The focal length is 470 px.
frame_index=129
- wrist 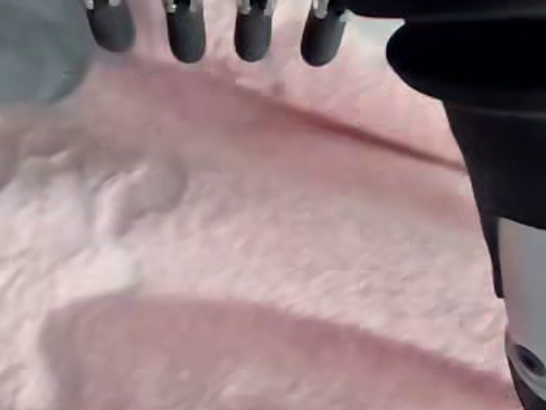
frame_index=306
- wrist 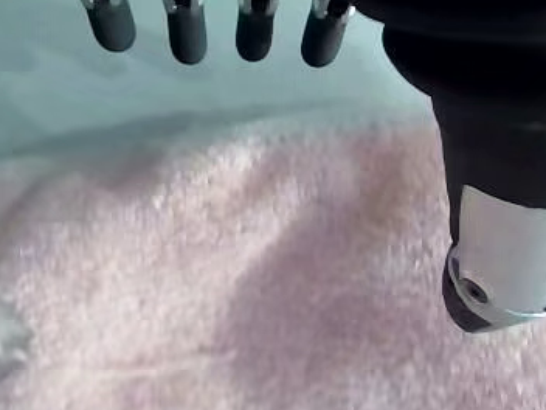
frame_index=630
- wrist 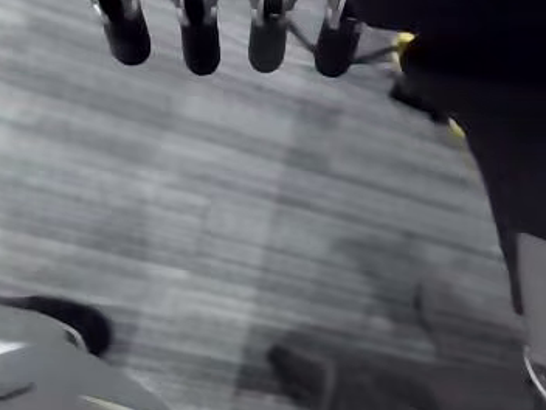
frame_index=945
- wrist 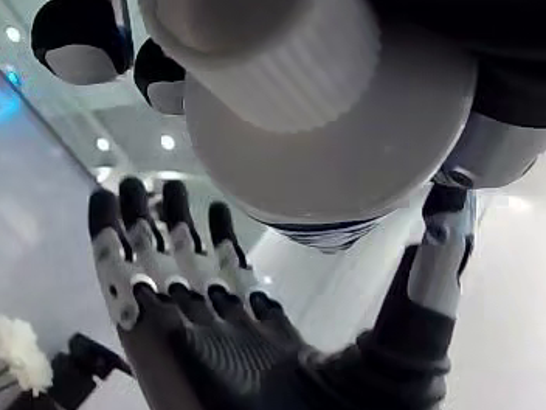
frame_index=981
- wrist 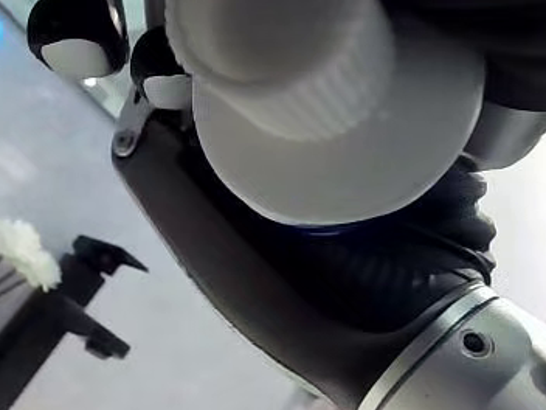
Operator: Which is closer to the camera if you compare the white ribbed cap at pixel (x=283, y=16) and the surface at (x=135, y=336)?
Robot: the white ribbed cap at pixel (x=283, y=16)
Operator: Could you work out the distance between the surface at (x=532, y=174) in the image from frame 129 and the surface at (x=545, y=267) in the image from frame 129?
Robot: approx. 0.02 metres
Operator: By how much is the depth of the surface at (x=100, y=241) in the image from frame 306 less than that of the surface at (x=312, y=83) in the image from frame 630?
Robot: 0.51 metres
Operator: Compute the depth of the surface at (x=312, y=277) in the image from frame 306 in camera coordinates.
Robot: approx. 0.19 metres
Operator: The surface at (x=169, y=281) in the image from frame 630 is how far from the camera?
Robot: approx. 0.60 metres
